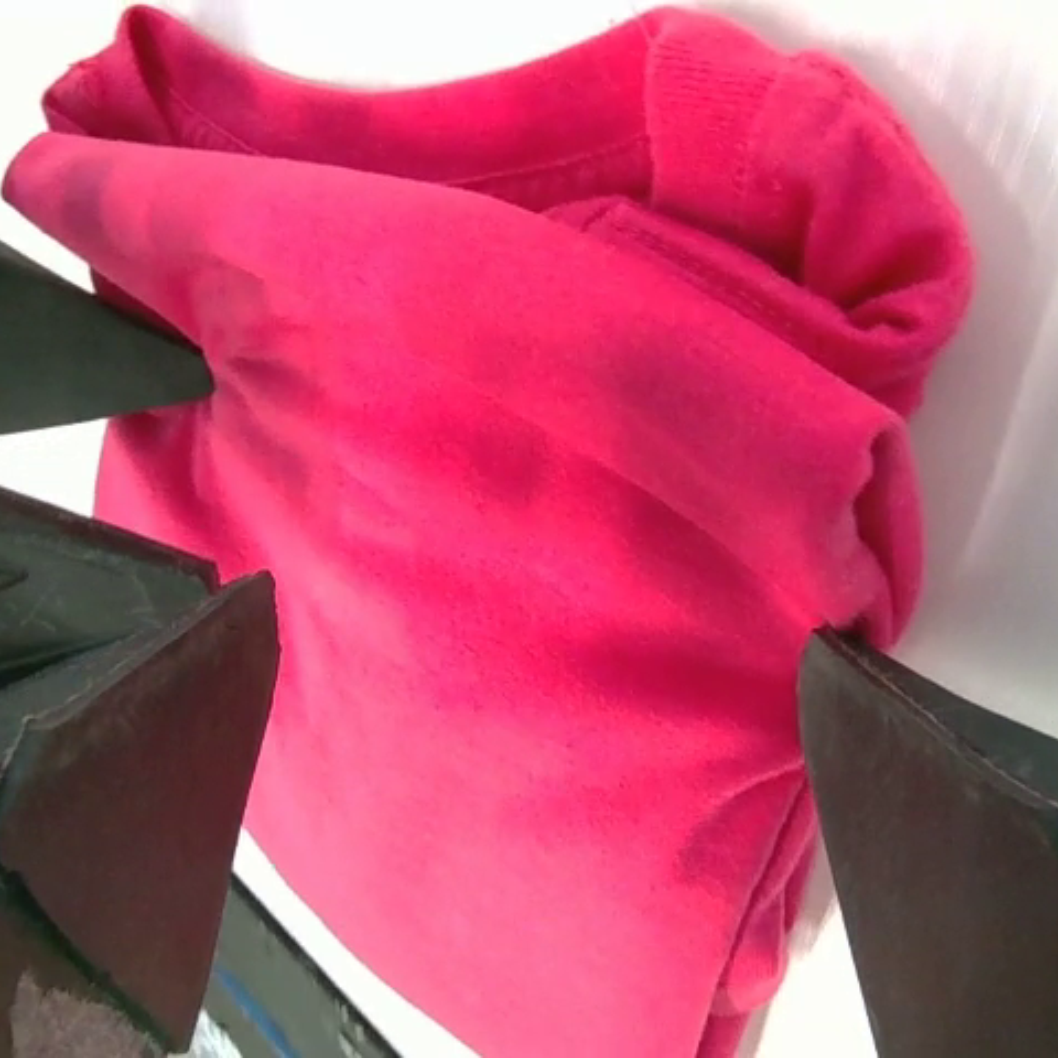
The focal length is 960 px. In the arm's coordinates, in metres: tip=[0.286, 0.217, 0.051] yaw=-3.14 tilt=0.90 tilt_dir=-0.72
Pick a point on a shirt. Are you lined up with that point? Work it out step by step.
Shirt: at (532, 532)
Where the gripper would land, going straight down: (618, 598)
Gap right in the picture ≈ -0.020 m
Gap up in the picture ≈ 0.007 m
Picture right, in the arm's axes = (cos(yaw), sin(yaw)) = (cos(-3.14), sin(-3.14)) = (-1.000, -0.002)
Picture up, in the arm's axes = (-sin(yaw), cos(yaw)) = (0.002, -1.000)
Move = gap right × picture right + gap up × picture up = -0.020 × (-1.000, -0.002) + 0.007 × (0.002, -1.000) = (0.020, -0.007) m
Goal = tip + move = (0.286, 0.217) + (0.020, -0.007) = (0.306, 0.210) m
Length of the move = √(0.020² + (-0.007)²) = 0.021 m
Lined up (within 0.02 m)? 0.021 ≥ 0.02, so no
